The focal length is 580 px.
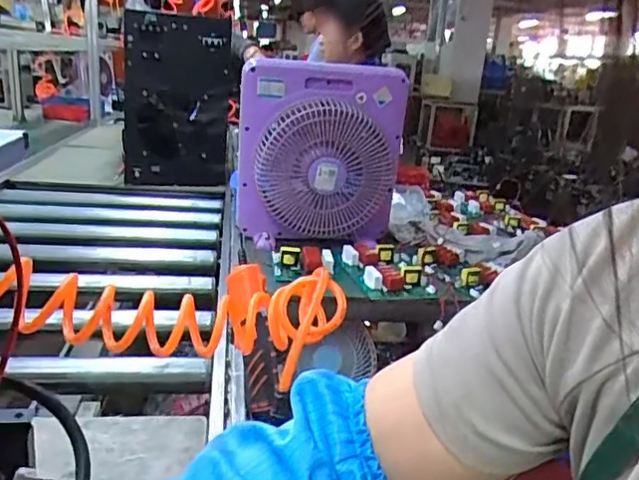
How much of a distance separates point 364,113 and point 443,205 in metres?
0.509

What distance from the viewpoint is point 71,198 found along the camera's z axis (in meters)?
1.418

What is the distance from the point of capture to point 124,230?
4.121 ft

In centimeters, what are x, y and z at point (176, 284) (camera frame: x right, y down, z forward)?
(-25.2, 7.8, 101.6)

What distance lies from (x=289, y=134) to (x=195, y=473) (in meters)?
0.777

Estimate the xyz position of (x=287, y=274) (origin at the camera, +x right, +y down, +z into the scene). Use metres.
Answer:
(-0.054, 0.058, 0.968)

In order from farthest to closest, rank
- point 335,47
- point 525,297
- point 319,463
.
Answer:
point 335,47 > point 319,463 > point 525,297

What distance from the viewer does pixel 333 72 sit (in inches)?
41.47

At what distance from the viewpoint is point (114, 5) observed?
2313 millimetres

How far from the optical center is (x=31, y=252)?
1.061 meters

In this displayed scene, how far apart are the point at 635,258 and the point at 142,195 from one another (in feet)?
4.545

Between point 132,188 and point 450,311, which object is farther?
point 132,188

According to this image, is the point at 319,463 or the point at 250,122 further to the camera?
the point at 250,122

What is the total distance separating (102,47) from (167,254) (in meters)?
1.713

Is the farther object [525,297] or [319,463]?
[319,463]

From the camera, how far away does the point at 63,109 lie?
7.453 ft

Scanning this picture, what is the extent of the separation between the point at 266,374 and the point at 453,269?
0.511m

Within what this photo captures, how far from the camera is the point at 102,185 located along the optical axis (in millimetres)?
1512

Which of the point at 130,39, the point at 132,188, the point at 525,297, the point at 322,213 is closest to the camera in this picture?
the point at 525,297

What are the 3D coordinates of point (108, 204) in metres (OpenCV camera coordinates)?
(-0.514, -0.086, 1.408)

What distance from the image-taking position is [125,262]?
1.126 meters

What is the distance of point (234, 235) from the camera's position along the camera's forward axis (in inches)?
48.24

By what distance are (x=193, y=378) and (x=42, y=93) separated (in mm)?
2052
